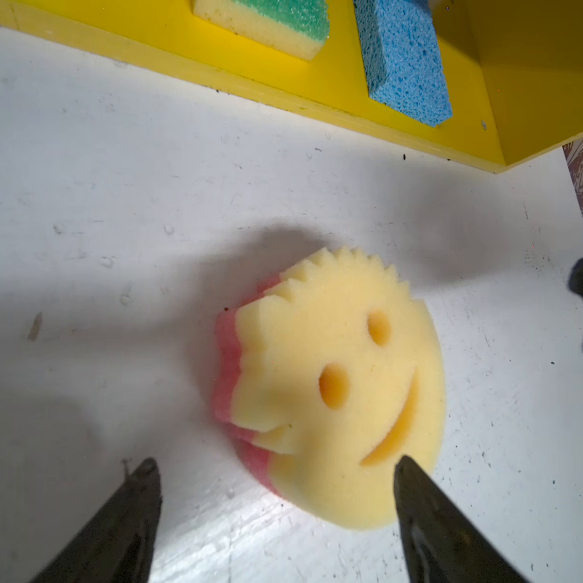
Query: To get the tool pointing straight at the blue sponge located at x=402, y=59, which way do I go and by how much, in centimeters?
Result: 8.4 cm to the right, 11.5 cm up
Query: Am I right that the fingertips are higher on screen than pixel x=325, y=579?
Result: yes
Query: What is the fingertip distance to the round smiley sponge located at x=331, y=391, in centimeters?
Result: about 4.0 cm
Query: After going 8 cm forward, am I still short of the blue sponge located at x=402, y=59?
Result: yes
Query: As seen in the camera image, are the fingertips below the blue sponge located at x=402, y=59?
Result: yes
